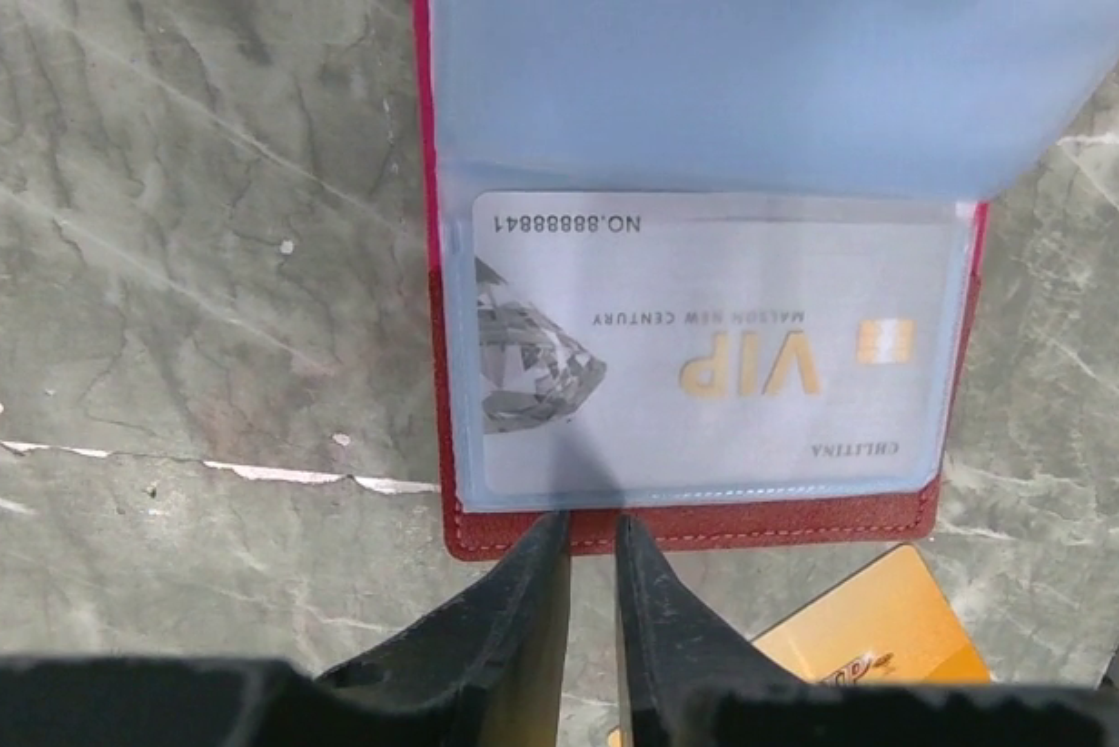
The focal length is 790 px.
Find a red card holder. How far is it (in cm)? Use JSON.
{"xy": [891, 517], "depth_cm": 16.7}
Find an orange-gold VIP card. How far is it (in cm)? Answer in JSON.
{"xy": [880, 631], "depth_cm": 18.7}
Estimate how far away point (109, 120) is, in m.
0.124
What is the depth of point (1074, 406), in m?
0.172
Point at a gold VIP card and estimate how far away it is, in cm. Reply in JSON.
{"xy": [703, 337], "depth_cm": 14.2}
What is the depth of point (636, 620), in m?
0.093
